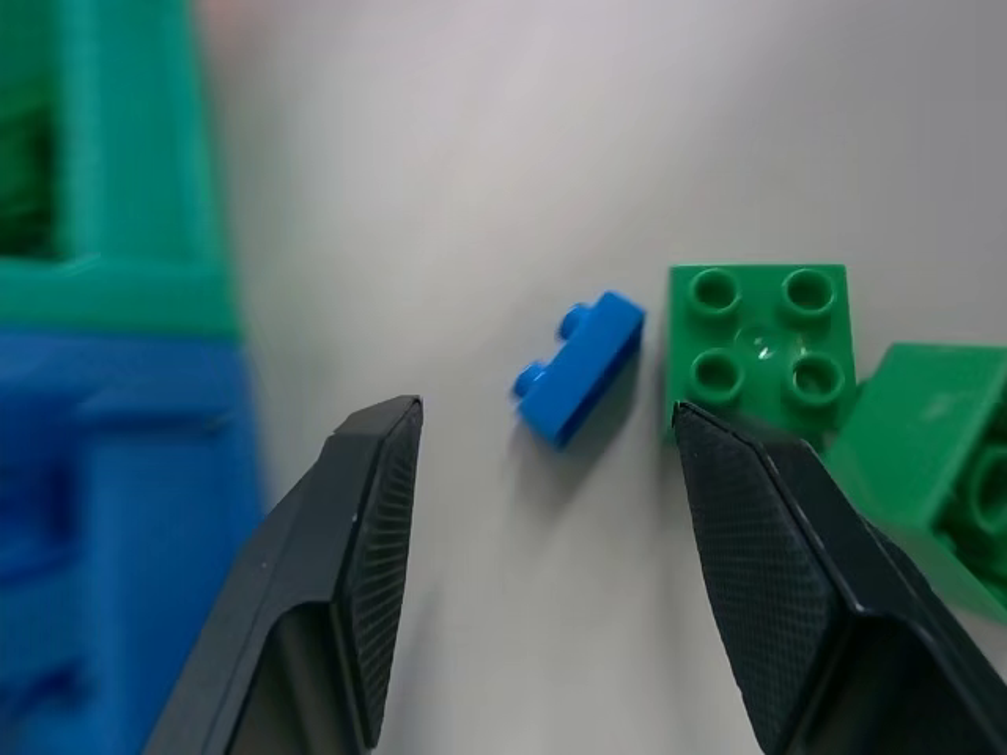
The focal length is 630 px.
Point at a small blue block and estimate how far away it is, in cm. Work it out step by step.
Position in the image: (579, 365)
Edges: (529, 426), (626, 298)
Size in the image = √((626 − 529)² + (426 − 298)²) = 161 px
Physical size ≈ 3.1 cm
Distance from the camera = focal length × physical size / size in the image = 630 × 3.1 / 161 = 12.1 cm
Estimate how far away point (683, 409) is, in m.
0.108
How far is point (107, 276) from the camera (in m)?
0.103
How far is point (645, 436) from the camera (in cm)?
12.4
